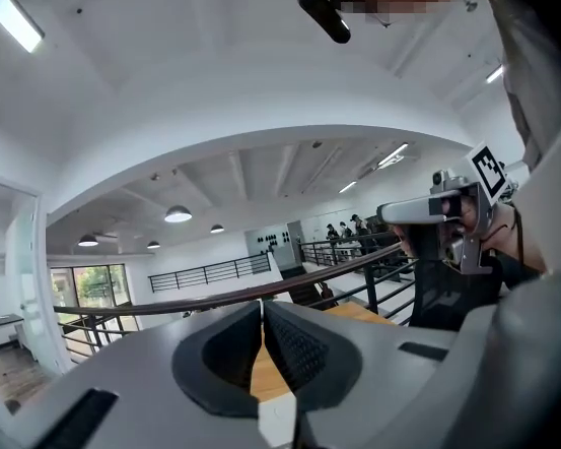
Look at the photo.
Question: Estimate how far from the lens point 185,261 is.
Answer: That's 6.19 meters.

Question: Estimate how far from the lens point 145,102 is.
Answer: That's 1.00 meters.

Question: Estimate how far from the lens point 339,170 is.
Answer: That's 5.64 meters.

Question: Estimate how far from the lens point 178,243 is.
Answer: That's 5.96 meters.

Question: Estimate how far from the lens point 238,254 is.
Answer: That's 6.77 meters.

Question: Estimate how far from the lens point 282,263 is.
Answer: That's 7.40 meters.

Question: Depth reading at point 170,235?
Answer: The depth is 5.88 meters.

